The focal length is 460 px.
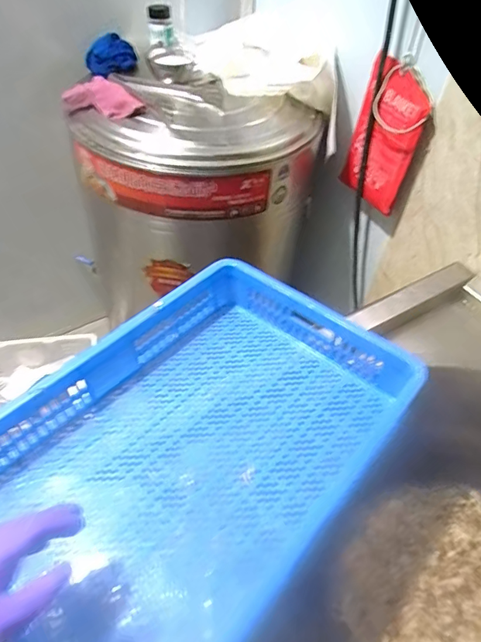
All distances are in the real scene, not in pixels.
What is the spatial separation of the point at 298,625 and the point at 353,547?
15.0 cm

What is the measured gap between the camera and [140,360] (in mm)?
789

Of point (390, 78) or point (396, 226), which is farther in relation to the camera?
point (396, 226)

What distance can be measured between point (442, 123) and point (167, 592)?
1.07 meters

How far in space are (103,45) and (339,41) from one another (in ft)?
2.31

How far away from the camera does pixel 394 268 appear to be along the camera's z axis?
1.28 metres

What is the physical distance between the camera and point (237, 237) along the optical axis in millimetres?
1339

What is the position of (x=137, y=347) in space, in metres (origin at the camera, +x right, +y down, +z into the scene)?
(-0.172, 0.044, 0.768)

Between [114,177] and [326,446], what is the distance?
739 millimetres

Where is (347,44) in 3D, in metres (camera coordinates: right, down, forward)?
(0.332, -0.853, 1.415)

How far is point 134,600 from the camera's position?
54.5 centimetres

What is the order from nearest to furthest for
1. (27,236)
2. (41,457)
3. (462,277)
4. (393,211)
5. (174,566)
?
1. (174,566)
2. (41,457)
3. (462,277)
4. (393,211)
5. (27,236)

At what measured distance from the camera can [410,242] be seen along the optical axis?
121.9 cm

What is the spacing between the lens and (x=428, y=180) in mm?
1126

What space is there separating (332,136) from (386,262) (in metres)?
0.38

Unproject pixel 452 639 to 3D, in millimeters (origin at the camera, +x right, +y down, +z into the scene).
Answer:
(323, 484, 696)

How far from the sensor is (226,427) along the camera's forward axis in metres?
0.72

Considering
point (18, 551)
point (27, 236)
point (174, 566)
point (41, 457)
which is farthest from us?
point (27, 236)

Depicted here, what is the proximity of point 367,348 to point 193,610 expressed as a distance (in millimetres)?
456

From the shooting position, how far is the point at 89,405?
0.74m

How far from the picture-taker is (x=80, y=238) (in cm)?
161.2

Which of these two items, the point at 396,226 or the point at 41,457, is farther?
the point at 396,226

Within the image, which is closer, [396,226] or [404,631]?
[404,631]
